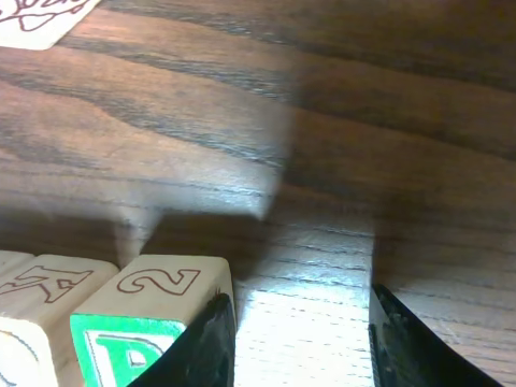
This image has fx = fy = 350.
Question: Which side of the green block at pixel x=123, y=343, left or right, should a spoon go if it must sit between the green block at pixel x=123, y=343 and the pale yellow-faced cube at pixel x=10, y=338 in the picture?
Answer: left

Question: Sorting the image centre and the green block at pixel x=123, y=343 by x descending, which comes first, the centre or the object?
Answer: the centre

